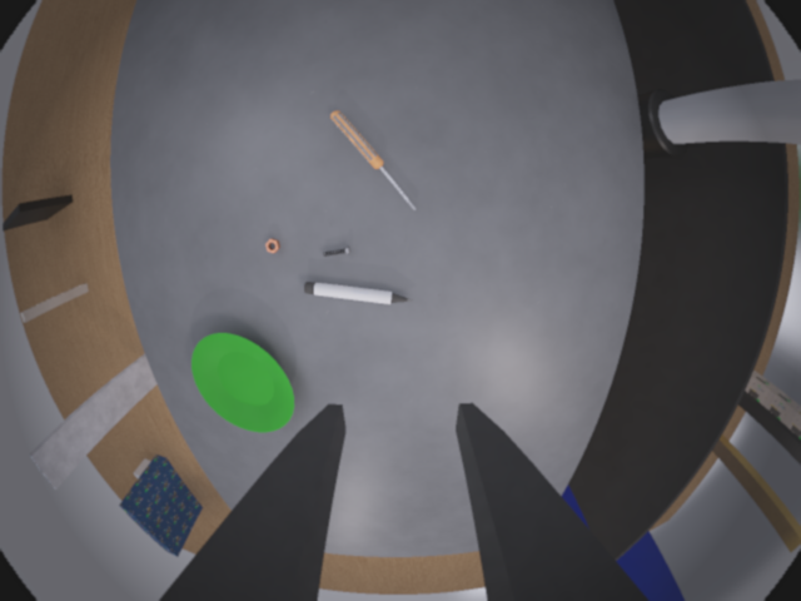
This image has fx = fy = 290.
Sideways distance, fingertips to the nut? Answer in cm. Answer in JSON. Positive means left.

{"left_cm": 12.3}

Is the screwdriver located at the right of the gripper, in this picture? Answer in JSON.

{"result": false}

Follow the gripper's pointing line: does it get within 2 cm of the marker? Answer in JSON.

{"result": false}

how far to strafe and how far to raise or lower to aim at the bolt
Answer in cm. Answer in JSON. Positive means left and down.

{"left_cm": 5.9, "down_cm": -2.6}

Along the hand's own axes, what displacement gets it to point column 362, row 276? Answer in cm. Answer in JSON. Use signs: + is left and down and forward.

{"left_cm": 3.7, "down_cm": -0.1, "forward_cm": 20.1}

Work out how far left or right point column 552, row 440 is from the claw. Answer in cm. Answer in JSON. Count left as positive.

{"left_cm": -23.1}

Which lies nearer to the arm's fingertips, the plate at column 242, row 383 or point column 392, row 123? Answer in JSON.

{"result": "point column 392, row 123"}

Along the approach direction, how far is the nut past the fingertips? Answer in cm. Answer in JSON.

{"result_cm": 19.5}

